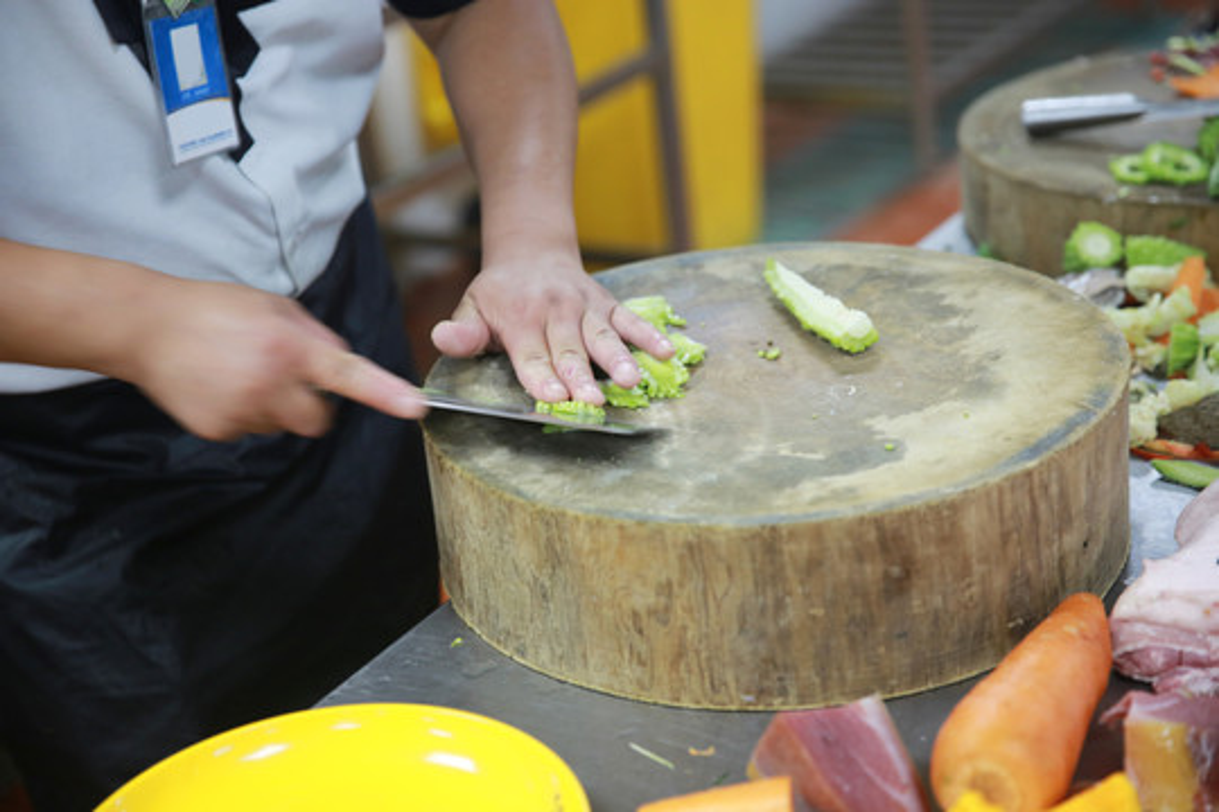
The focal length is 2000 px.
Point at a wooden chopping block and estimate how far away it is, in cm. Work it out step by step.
Pixel: (797, 488)
Edges: (445, 569), (1123, 413)
Size in the image = sqrt((1123 - 445)^2 + (569 - 413)^2) = 696 px
Physical size: about 42.7 cm
Distance = focal length * physical size / size in the image = 2000 * 42.7 / 696 = 122.7 cm
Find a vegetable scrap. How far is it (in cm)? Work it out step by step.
Pixel: (820, 310)
Edges: (764, 271), (870, 346)
Size in the image = sqrt((870 - 764)^2 + (346 - 271)^2) = 130 px
Physical size: about 9.0 cm
Distance = focal length * physical size / size in the image = 2000 * 9.0 / 130 = 138.5 cm
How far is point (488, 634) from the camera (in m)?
1.309
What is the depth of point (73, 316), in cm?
123.6
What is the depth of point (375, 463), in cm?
160.2
